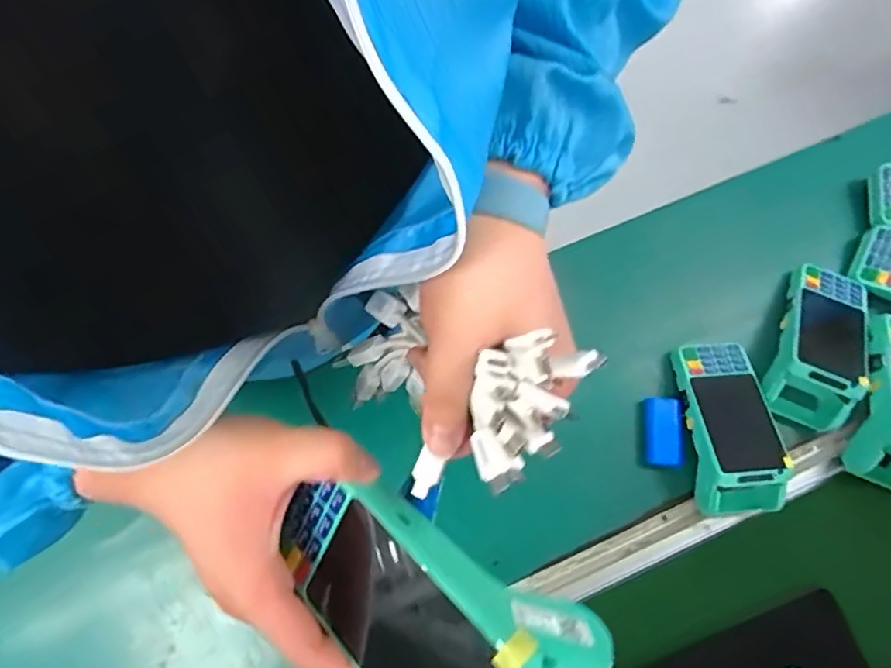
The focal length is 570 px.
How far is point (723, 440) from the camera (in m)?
0.54
